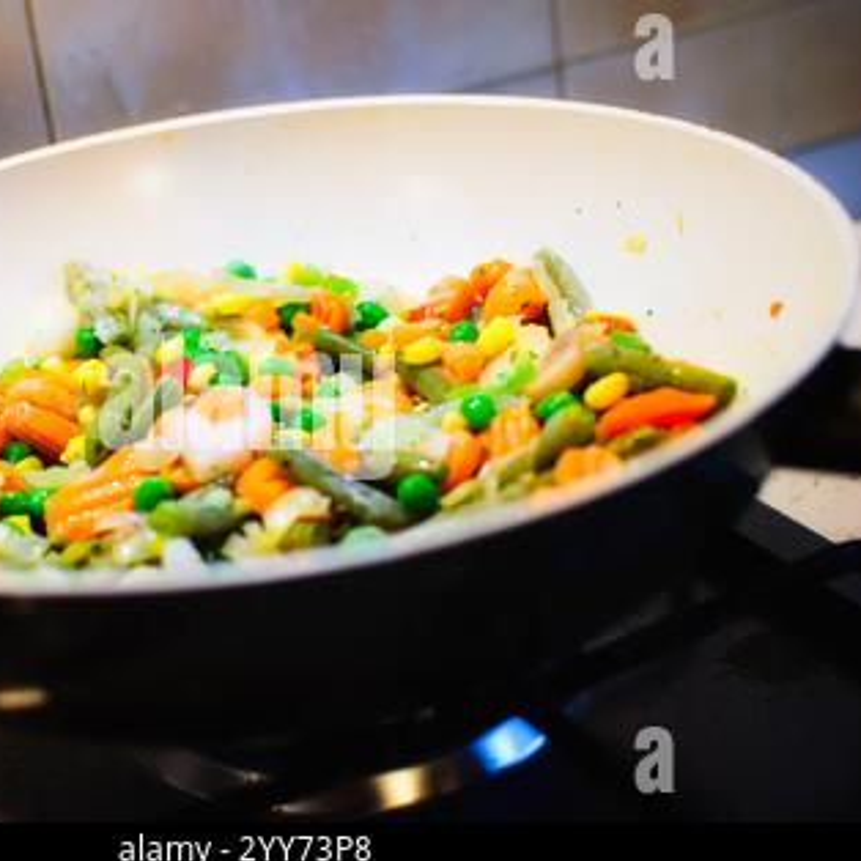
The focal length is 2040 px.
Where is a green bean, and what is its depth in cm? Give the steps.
Location: (656, 371)
Endpoints: (585, 355), (733, 390)
Span in pixels = √((733 - 585)² + (390 - 355)²) = 152 px
True span ≈ 3.4 cm
Depth = focal length × true span / span in pixels = 2040 × 3.4 / 152 = 45.6 cm
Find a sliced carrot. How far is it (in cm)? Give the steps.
Location: (653, 409)
Endpoints: (599, 423), (714, 398)
Span in pixels = √((714 - 599)² + (423 - 398)²) = 118 px
True span ≈ 2.6 cm
Depth = focal length × true span / span in pixels = 2040 × 2.6 / 118 = 44.9 cm
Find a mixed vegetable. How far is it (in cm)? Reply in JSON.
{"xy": [253, 423], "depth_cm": 46.9}
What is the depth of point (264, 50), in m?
0.62
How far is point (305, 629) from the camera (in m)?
0.36
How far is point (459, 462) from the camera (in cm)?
45.5
